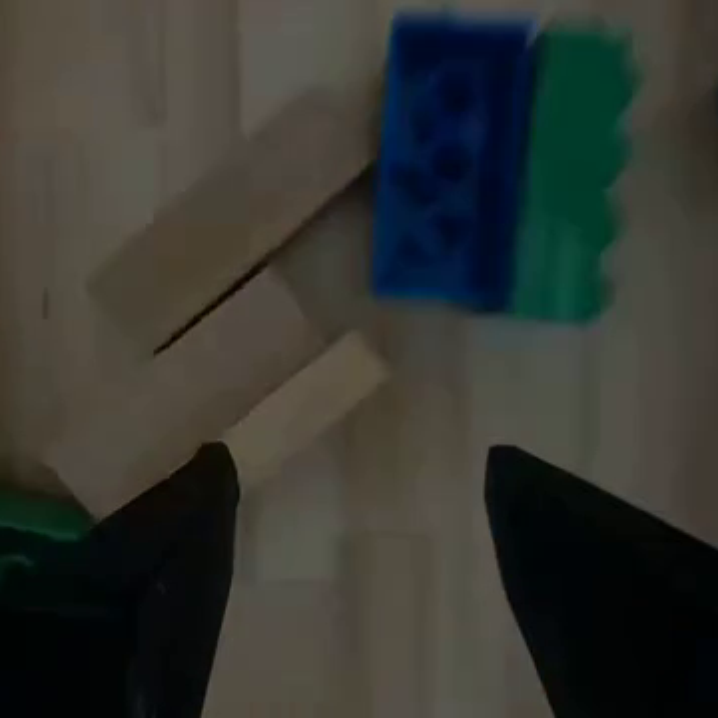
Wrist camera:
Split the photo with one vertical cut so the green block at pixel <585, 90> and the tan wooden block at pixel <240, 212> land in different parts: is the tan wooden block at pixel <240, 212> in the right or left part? left
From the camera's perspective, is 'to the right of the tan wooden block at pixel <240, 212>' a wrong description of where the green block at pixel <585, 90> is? no
